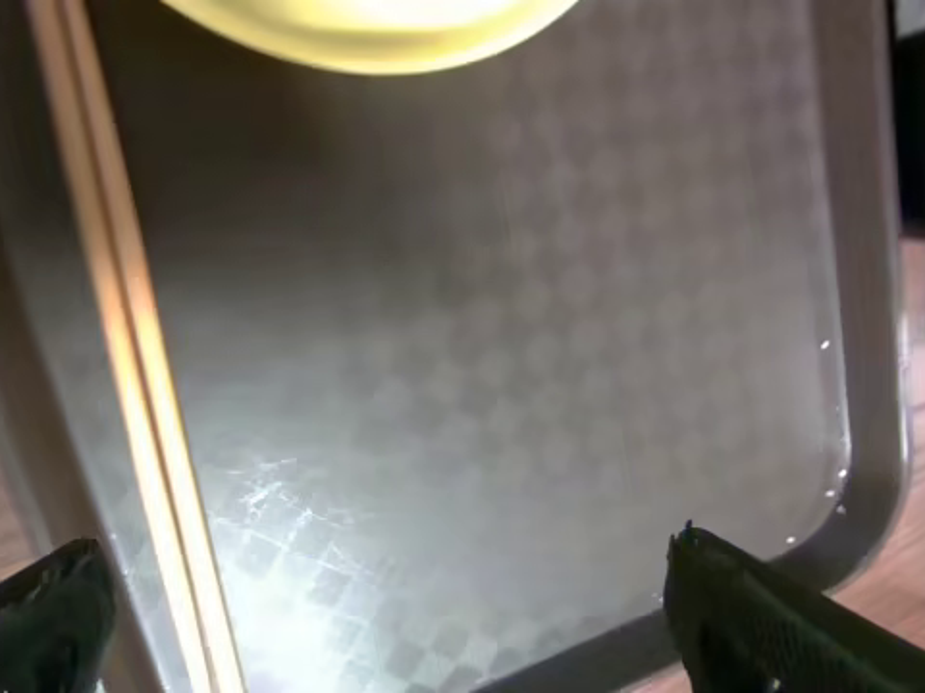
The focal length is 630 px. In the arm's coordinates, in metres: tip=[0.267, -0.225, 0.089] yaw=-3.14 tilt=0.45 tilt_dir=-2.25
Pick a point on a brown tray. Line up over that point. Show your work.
Brown tray: pixel (530, 347)
Where the gripper would land: (282, 424)
Error right in the picture ~ 0.082 m
Error up in the picture ~ 0.021 m
Picture right, in the arm's axes = (cos(yaw), sin(yaw)) = (cos(-3.14), sin(-3.14)) = (-1.000, -0.002)
Picture up, in the arm's axes = (-sin(yaw), cos(yaw)) = (0.002, -1.000)
Move = error right * picture right + error up * picture up = 0.082 * (-1.000, -0.002) + 0.021 * (0.002, -1.000) = (-0.082, -0.021) m
Target = tip + move = (0.267, -0.225) + (-0.082, -0.021) = (0.185, -0.246) m
Distance to move = sqrt((-0.082)**2 + (-0.021)**2) = 0.085 m
Lined up already (within 0.02 m)? 0.085 >= 0.02, so no
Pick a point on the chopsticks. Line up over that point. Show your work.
Chopsticks: pixel (133, 366)
Where the gripper would land: (282, 424)
Error right in the picture ~ -0.041 m
Error up in the picture ~ 0.019 m
Picture right, in the arm's axes = (cos(yaw), sin(yaw)) = (cos(-3.14), sin(-3.14)) = (-1.000, -0.002)
Picture up, in the arm's axes = (-sin(yaw), cos(yaw)) = (0.002, -1.000)
Move = error right * picture right + error up * picture up = -0.041 * (-1.000, -0.002) + 0.019 * (0.002, -1.000) = (0.041, -0.019) m
Target = tip + move = (0.267, -0.225) + (0.041, -0.019) = (0.308, -0.244) m
Distance to move = sqrt(0.041**2 + (-0.019)**2) = 0.045 m
Lined up already (within 0.02 m)? 0.045 >= 0.02, so no
